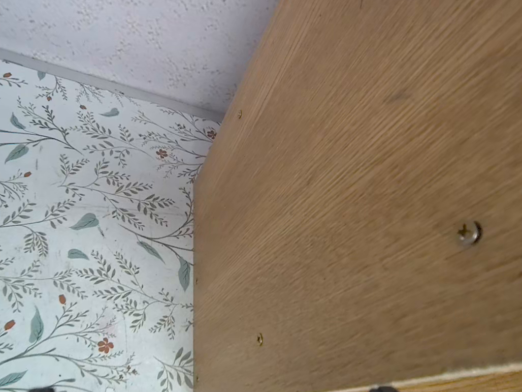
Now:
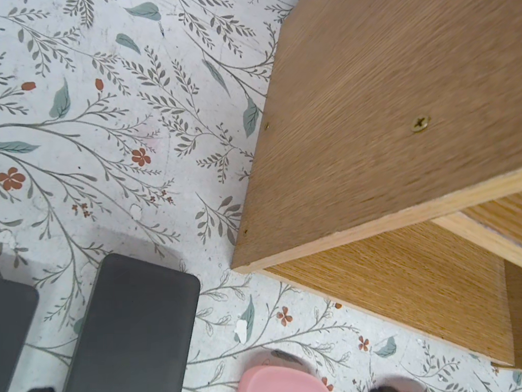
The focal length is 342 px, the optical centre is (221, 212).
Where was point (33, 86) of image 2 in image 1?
[13, 323]
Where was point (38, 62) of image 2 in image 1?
[13, 302]
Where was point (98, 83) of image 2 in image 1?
[61, 298]
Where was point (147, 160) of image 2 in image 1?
[110, 346]
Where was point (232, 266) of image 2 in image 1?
out of view
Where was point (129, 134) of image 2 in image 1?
[93, 330]
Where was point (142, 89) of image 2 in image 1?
[96, 287]
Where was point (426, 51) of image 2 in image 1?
[257, 282]
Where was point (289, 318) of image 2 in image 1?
out of view
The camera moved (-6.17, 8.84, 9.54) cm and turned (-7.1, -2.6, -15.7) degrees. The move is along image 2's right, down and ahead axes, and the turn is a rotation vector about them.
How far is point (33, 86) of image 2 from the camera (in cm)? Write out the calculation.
Same point in image 1: (13, 323)
Lens distortion: small, but non-square pixels can throw off triangulation
Depth by eye ≈ 24.7 cm
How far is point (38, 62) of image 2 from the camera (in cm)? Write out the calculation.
Same point in image 1: (13, 302)
Lens distortion: small, but non-square pixels can throw off triangulation
Depth by eye ≈ 25.3 cm
